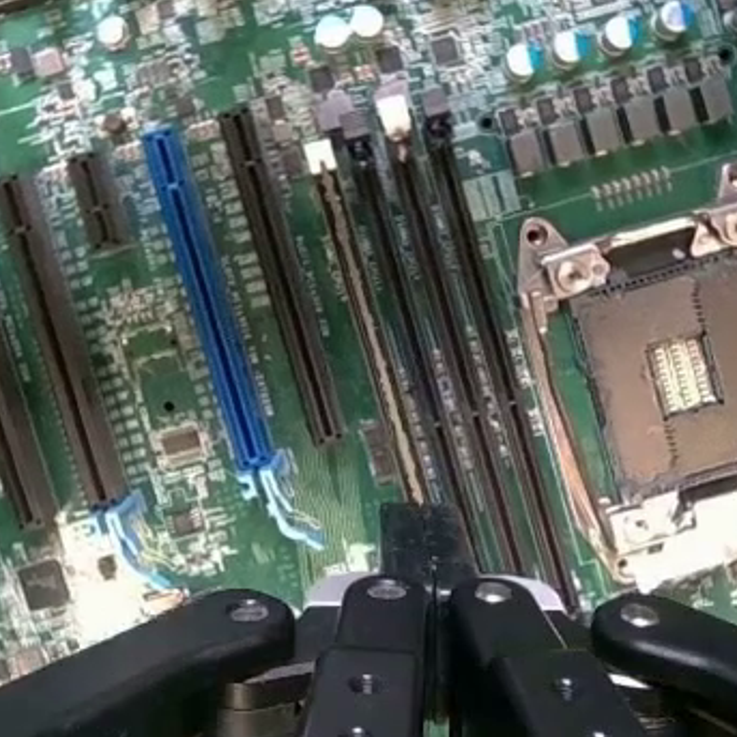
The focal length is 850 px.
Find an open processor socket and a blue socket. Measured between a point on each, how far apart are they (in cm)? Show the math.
Open processor socket: pixel (686, 357), depth ≈ 22.5 cm
Blue socket: pixel (205, 301), depth ≈ 21.5 cm
Difference in the image plane ≈ 12.7 cm
Depth difference = 22.5 - 21.5 = 1.0 cm
Total distance = sqrt(difference in the image plane^2 + depth difference^2) = sqrt(12.7^2 + 1.0^2) = 12.7 cm
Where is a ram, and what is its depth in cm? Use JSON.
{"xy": [370, 327], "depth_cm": 22.1}
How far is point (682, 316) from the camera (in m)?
0.222
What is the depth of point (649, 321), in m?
0.222
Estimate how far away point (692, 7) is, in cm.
22.1
